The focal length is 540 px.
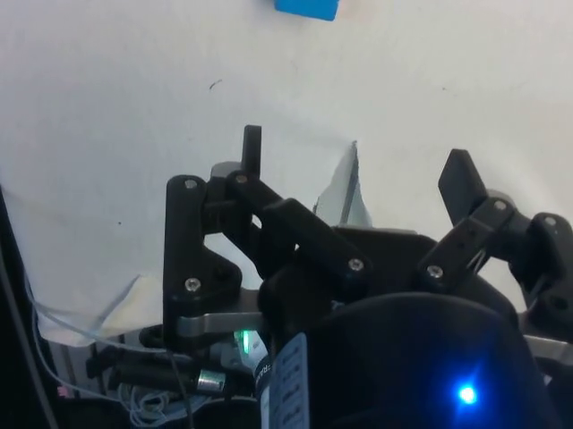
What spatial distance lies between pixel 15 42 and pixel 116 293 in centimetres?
34.2

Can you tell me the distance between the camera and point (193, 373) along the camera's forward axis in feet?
2.581

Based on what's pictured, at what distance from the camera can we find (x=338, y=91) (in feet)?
1.761

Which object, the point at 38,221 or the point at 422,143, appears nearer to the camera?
the point at 422,143

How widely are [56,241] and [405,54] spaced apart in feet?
1.461

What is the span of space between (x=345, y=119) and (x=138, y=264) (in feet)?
1.047

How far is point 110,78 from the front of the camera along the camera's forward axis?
0.515m

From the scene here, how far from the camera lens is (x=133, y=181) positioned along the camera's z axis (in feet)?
1.958

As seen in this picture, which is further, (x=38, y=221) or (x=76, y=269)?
(x=76, y=269)

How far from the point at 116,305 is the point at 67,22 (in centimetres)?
38.1

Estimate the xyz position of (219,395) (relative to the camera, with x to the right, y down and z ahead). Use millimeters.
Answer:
(-101, 252, 803)

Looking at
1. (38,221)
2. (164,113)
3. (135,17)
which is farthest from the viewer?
(38,221)

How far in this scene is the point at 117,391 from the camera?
82.5cm

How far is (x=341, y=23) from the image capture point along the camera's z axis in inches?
19.37

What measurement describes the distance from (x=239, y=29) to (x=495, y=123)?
282 mm

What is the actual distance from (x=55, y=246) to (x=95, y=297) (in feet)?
0.322

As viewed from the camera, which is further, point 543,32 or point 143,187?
point 143,187

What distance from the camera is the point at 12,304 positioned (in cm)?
72.6

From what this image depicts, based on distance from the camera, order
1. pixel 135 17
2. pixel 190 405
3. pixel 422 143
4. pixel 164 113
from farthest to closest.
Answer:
pixel 190 405, pixel 422 143, pixel 164 113, pixel 135 17

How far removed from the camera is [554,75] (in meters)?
0.540

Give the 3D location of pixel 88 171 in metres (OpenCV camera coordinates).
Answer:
(-0.214, -0.057, 0.585)

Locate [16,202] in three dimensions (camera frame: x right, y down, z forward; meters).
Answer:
(-0.300, -0.024, 0.607)

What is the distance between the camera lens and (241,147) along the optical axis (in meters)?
0.573
